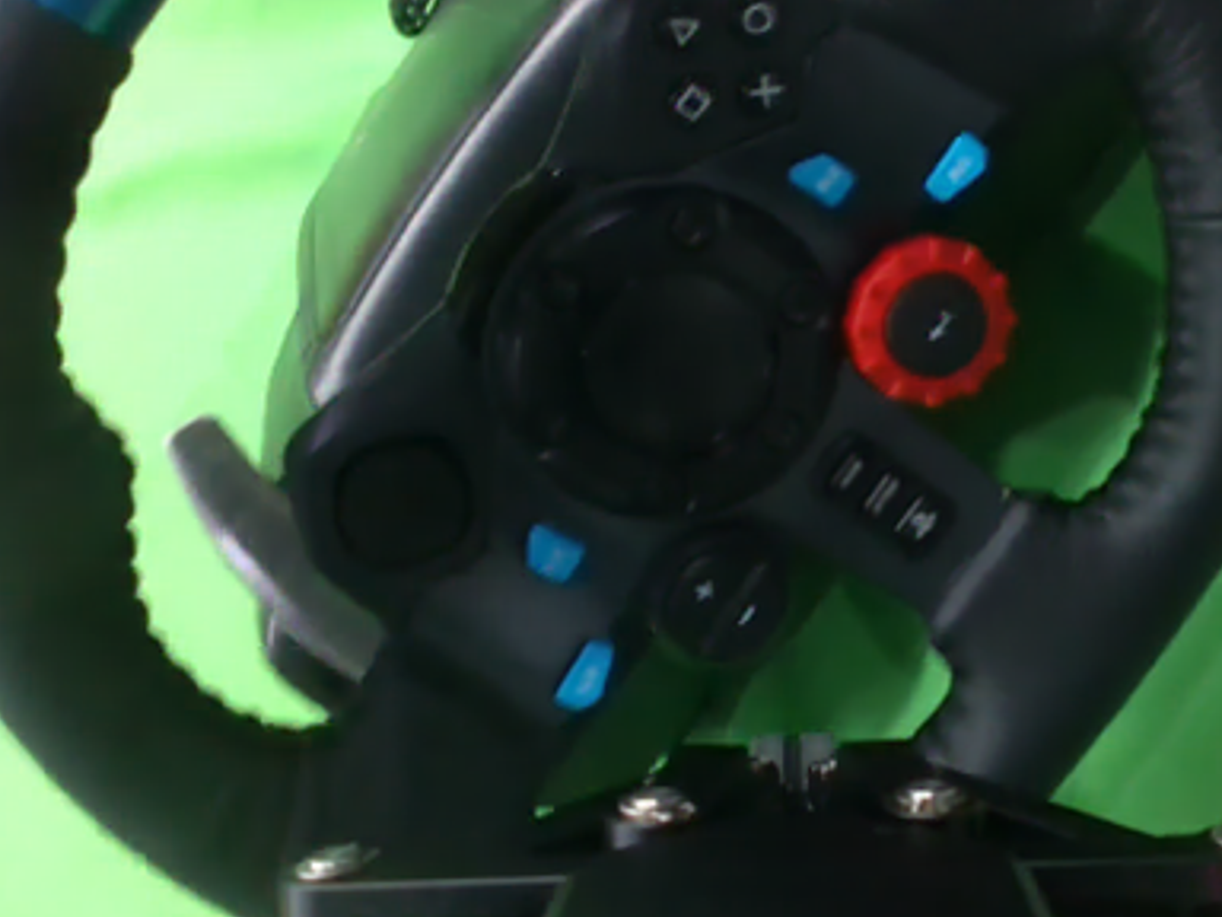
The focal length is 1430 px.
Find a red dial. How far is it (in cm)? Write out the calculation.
Location: (930, 319)
Edge pixels: (871, 381), (988, 264)
Apparent size = sqrt((988 - 871)^2 + (381 - 264)^2) = 165 px
Actual size ≈ 3.5 cm
Depth = focal length * actual size / apparent size = 1430 * 3.5 / 165 = 30.3 cm
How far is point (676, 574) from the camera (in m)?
0.30
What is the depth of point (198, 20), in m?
0.58
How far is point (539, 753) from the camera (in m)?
0.31
